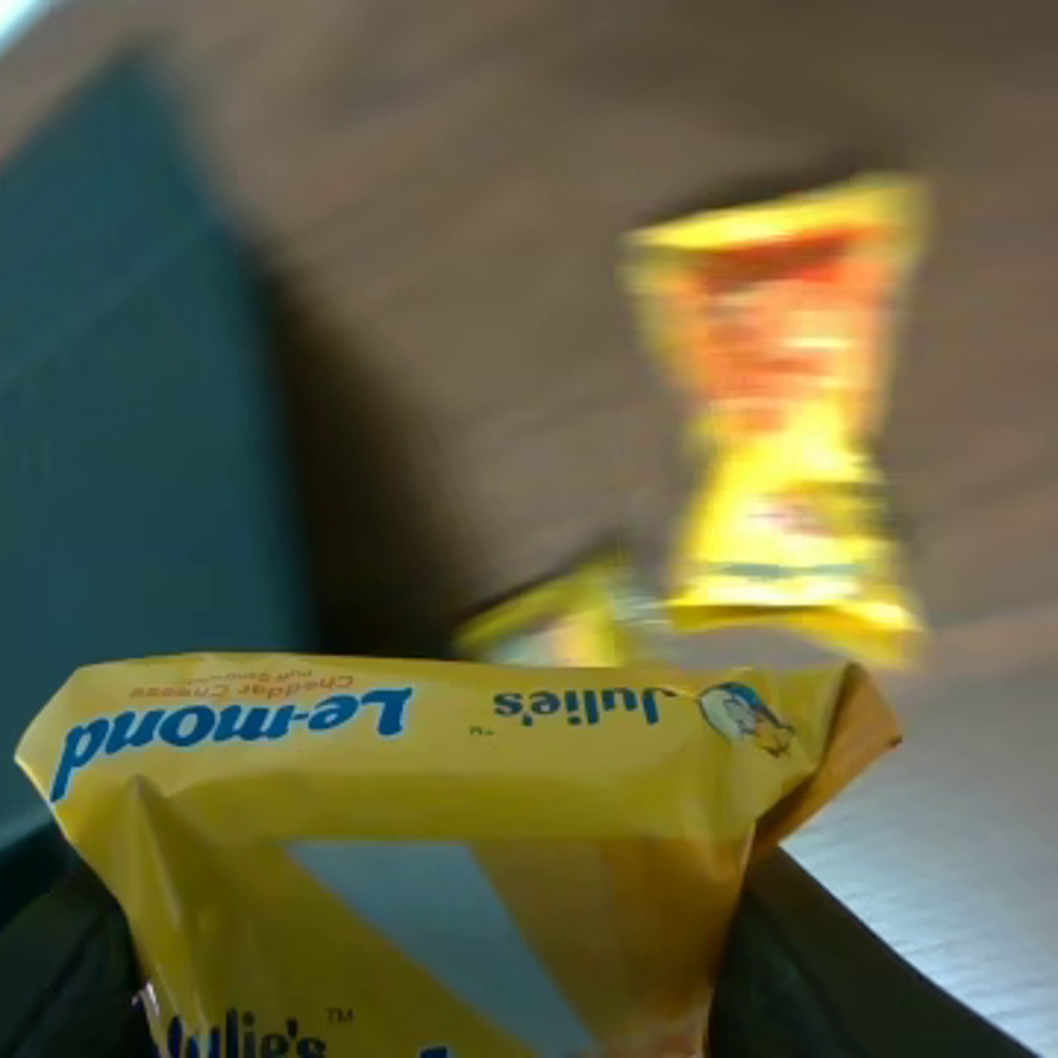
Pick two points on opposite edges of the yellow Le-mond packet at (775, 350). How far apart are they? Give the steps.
Physical size: about 11.3 cm
Endpoints: (775, 201), (775, 624)
Size in pixels = 624 - 201 = 423 px
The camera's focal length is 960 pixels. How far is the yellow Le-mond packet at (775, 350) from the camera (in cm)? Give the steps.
Depth = focal length * physical size / size in pixels = 960 * 11.3 / 423 = 25.6 cm
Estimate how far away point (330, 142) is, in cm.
31.2
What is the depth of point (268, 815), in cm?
7.2
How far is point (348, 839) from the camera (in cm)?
7.1
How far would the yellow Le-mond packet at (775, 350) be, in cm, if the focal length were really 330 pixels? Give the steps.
Depth = focal length * physical size / size in pixels = 330 * 11.3 / 423 = 8.8 cm
